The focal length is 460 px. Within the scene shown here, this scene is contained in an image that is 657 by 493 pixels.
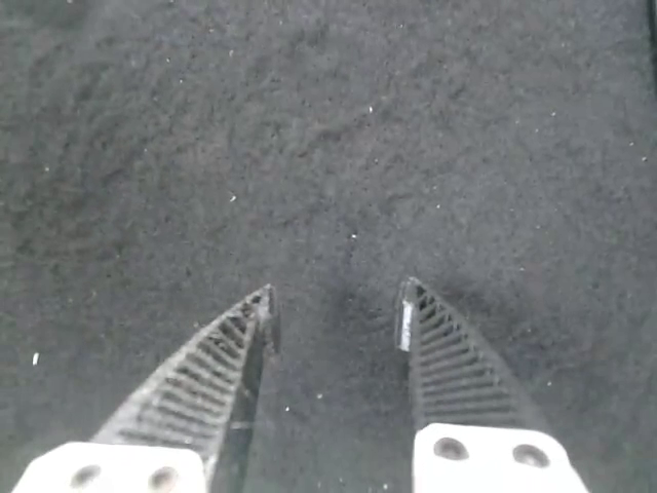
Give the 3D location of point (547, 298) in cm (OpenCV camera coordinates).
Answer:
(6.8, 1.8, 14.3)

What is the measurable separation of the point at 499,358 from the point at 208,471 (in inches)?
2.45

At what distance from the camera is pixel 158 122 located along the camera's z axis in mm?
148

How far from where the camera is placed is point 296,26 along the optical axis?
0.487ft

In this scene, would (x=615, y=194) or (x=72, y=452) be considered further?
(x=615, y=194)

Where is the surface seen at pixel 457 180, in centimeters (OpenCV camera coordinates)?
(4.2, -1.9, 14.6)

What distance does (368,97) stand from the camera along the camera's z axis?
148 millimetres

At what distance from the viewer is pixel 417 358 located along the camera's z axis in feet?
0.334

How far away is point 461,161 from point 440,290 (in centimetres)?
4.1

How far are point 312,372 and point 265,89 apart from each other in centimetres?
9.0

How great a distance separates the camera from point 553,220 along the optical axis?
144 millimetres

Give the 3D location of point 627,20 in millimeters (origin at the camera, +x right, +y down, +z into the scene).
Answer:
(97, -70, 147)

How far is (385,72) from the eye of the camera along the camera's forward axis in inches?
5.82

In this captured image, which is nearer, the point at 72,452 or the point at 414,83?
the point at 72,452

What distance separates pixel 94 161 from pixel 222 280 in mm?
55

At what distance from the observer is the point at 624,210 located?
5.66 inches

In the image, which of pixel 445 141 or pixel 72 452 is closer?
pixel 72 452

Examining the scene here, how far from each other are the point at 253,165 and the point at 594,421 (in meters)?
0.130

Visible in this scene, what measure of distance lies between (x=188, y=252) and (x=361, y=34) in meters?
0.088

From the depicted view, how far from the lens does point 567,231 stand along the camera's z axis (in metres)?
0.144

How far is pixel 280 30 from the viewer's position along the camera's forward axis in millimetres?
148
